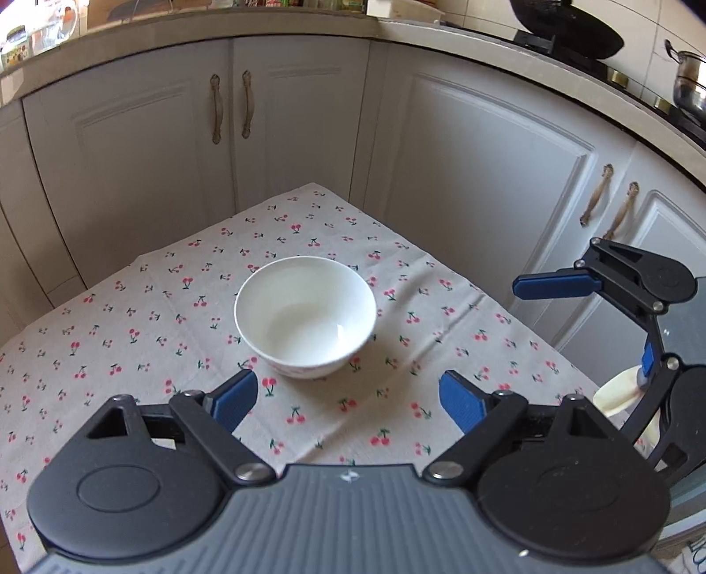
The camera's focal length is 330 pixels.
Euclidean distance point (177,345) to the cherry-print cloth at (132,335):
5 centimeters
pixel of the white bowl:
(305,317)
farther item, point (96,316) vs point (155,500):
point (96,316)
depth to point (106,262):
50 centimeters
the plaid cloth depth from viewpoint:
not found
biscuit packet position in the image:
biscuit packet not found
